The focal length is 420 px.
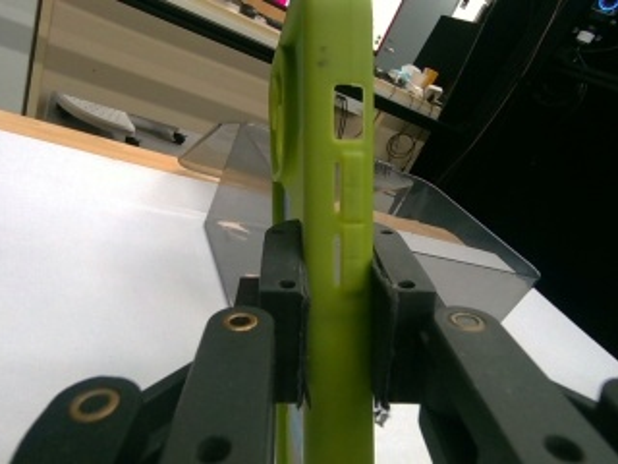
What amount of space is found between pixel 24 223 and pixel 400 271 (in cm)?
28.1

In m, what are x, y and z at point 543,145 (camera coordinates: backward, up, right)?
(-1.494, 0.299, 0.814)

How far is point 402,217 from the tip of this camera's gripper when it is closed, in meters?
0.373

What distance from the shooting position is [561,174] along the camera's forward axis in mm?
1422

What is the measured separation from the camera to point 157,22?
1247mm

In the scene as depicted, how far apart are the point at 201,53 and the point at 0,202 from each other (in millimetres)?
1210

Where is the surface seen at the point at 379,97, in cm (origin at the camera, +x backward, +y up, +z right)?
(-129.1, 41.0, 21.3)

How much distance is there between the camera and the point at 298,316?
78mm

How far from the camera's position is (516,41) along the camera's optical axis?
4.476 ft

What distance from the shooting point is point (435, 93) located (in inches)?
69.72

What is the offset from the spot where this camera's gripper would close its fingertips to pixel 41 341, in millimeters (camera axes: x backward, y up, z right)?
(-92, -48, -140)

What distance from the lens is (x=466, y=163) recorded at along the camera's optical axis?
1508 mm

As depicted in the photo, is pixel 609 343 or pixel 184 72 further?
pixel 184 72

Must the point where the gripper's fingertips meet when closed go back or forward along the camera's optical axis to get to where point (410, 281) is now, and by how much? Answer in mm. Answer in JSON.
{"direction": "back", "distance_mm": 33}

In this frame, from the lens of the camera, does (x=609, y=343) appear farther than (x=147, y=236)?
Yes

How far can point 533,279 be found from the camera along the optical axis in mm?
332

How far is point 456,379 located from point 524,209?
162.8cm

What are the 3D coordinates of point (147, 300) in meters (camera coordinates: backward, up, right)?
(-0.264, -0.044, -0.104)

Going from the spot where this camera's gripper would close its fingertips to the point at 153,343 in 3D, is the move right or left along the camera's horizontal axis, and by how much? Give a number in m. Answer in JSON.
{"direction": "left", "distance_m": 0.094}

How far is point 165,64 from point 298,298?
56.85 inches

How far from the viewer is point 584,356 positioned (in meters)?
0.505

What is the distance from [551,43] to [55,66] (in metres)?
1.526

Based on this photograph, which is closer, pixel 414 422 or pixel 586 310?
pixel 414 422

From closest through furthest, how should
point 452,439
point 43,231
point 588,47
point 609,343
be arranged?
1. point 452,439
2. point 43,231
3. point 609,343
4. point 588,47

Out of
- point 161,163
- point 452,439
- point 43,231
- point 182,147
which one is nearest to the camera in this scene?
point 452,439

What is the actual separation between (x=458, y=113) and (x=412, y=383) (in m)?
1.550

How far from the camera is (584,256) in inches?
51.60
